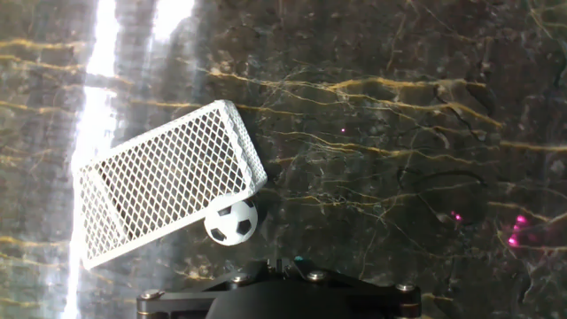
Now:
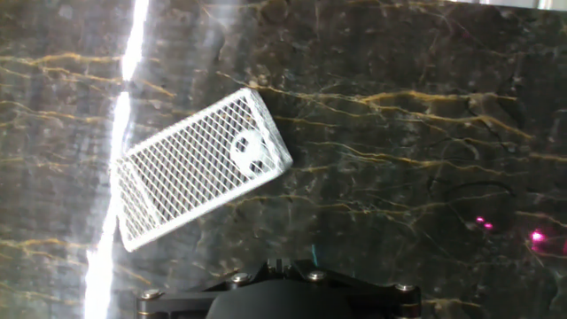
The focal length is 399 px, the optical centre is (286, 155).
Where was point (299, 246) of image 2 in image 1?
[266, 241]
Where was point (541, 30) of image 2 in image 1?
[509, 14]
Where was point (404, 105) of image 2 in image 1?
[372, 92]
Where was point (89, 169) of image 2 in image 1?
[43, 163]
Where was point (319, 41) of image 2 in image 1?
[284, 26]
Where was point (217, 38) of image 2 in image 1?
[176, 22]
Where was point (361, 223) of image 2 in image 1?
[330, 216]
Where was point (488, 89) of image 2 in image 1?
[457, 75]
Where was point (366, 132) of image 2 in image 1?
[333, 121]
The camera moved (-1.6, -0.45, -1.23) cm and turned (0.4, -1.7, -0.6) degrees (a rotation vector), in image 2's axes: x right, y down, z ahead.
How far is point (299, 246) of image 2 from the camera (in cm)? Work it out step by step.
In image 1: (266, 241)
Lens distortion: small
Without the rotation = (266, 241) rotated by (-0.4, 1.7, 0.6) degrees = (277, 244)
Parallax in x = 277 - 299 = -22 px
Pixels from centre = 277 - 286 = -9 px
Depth = (focal length * move right - pixels from centre * move ahead) / parallax = (399 * (-1.6) - (-9) * (-1.23)) / (-22) = (-638.4 - 11.07) / (-22) = -649.47 / (-22) = 29.5 cm
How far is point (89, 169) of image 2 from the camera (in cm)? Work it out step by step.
In image 1: (43, 163)
Lens distortion: small
Without the rotation = (43, 163) rotated by (-0.4, 1.7, 0.6) degrees = (59, 163)
Parallax in x = 59 - 89 = -30 px
Pixels from centre = 59 - 286 = -227 px
Depth = (focal length * move right - pixels from centre * move ahead) / parallax = (399 * (-1.6) - (-227) * (-1.23)) / (-30) = (-638.4 - 279.21) / (-30) = -917.61 / (-30) = 30.6 cm
